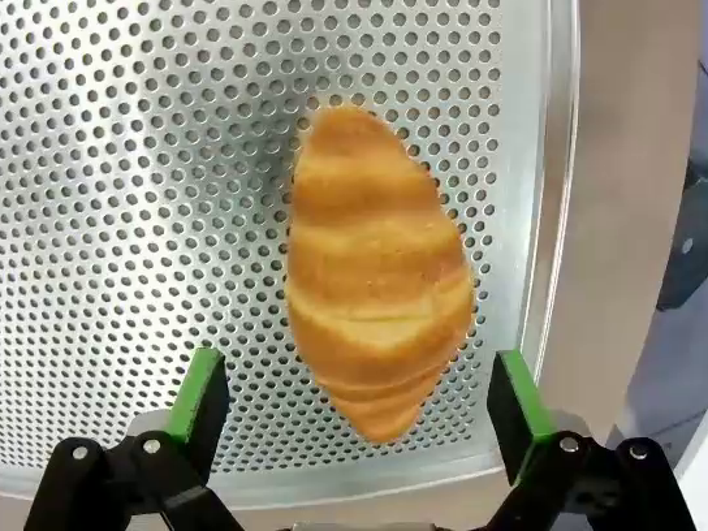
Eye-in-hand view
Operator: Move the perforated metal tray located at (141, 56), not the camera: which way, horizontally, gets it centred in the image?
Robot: Right
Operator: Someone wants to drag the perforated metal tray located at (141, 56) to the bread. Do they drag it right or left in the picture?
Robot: Right
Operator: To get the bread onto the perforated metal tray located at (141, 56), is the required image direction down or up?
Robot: Up
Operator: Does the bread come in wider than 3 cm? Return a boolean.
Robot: True
